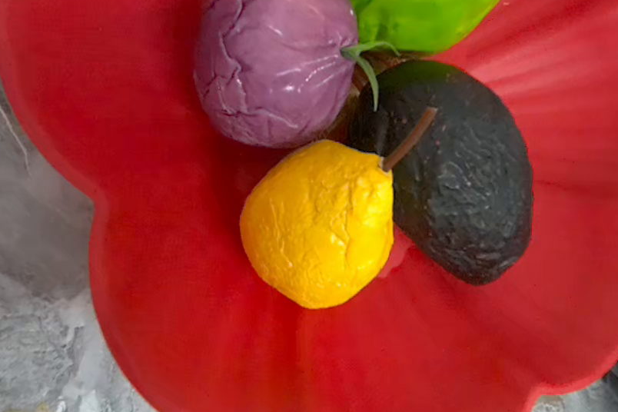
If the dark avocado at column 463, row 181 got shoved away from the wrinkled purple round fruit at column 278, row 28, would it move to the right from the camera's view? -> Yes.
Trimming a strip off just one side edge, which side, right or left, would you crop to cut out the dark avocado at column 463, row 181 but keep the yellow lemon-like fruit at column 319, row 210? -> Right.
